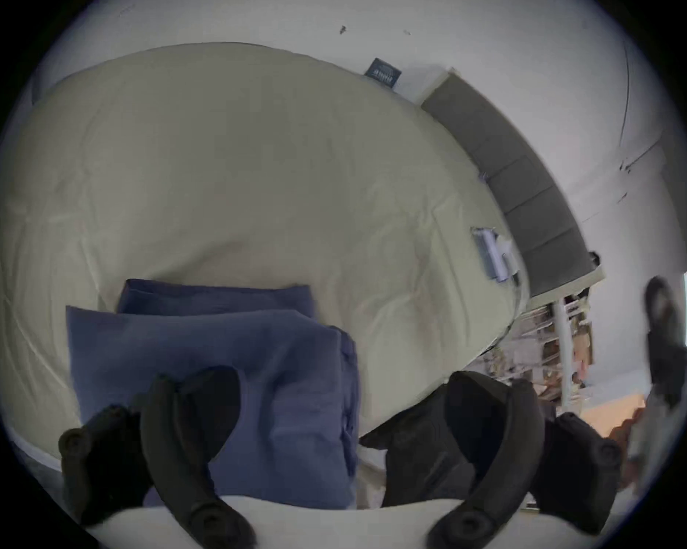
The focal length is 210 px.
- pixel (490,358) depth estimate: 49.7 inches
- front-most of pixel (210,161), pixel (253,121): pixel (210,161)
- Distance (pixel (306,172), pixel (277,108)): 6.4 inches
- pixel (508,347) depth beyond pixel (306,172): 37.6 inches
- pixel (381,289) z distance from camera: 9.5 inches
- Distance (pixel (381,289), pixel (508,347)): 64.1 inches
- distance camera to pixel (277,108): 10.5 inches
